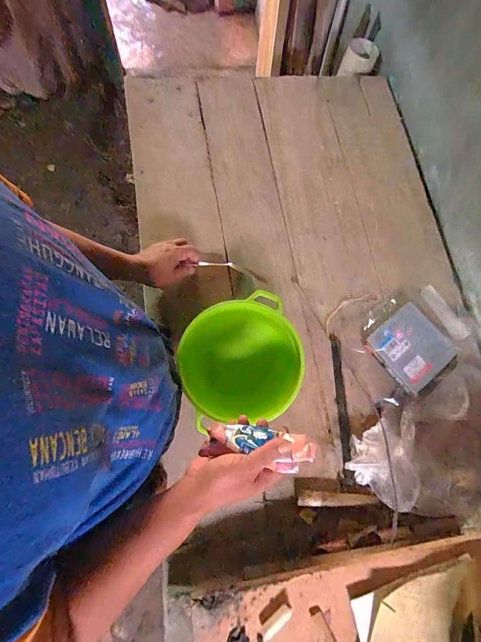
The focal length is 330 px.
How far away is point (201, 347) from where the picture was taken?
641 mm

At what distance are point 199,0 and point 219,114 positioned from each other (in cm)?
167.9

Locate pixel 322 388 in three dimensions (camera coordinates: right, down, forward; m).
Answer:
(0.162, 0.133, 0.654)

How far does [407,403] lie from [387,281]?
10.11 inches

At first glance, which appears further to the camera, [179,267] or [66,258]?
[179,267]

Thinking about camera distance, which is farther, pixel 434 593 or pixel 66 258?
pixel 434 593

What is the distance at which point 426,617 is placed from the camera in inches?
19.43

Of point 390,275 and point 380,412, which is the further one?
point 390,275

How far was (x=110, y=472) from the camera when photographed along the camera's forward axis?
1.097ft

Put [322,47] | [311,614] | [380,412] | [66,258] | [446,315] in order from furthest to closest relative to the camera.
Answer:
[322,47]
[446,315]
[380,412]
[311,614]
[66,258]

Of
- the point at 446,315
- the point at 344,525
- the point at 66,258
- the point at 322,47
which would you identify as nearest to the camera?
the point at 66,258

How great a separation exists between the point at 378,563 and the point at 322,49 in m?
1.726

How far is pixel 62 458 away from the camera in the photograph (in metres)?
0.237

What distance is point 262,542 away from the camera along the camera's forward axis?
1.887ft

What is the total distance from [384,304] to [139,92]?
735 millimetres

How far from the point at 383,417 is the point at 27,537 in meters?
0.595

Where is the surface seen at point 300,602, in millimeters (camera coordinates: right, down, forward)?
(90, 421, 495)

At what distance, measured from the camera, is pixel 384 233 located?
2.456 ft

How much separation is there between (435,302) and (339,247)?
237 mm

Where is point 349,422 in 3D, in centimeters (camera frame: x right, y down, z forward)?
(20.9, 19.5, 63.8)

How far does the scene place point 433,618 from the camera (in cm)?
49.4

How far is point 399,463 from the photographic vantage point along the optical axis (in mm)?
594

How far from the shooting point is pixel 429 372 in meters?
0.658
